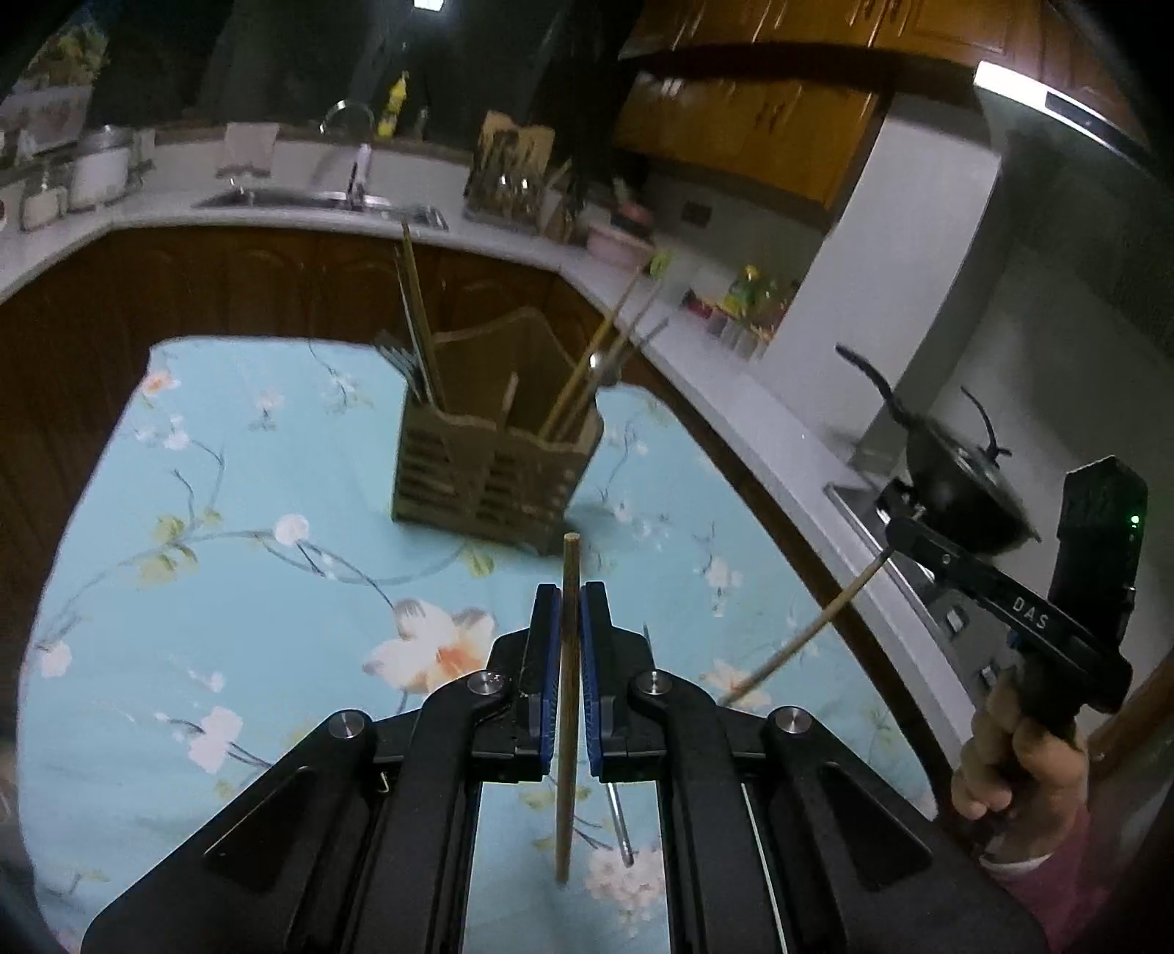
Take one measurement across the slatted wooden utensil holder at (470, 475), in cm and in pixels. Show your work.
Real size ≈ 19.4 cm
Edges: (476, 536), (528, 307)
Size in the image = sqrt((528 - 476)^2 + (536 - 307)^2) = 235 px
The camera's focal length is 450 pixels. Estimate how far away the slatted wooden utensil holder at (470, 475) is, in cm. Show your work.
Distance = focal length * real size / size in the image = 450 * 19.4 / 235 = 37.1 cm
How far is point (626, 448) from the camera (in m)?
0.61
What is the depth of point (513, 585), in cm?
36.4
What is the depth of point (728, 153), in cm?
97.6
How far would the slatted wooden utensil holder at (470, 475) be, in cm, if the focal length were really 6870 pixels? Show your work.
Distance = focal length * real size / size in the image = 6870 * 19.4 / 235 = 567.1 cm
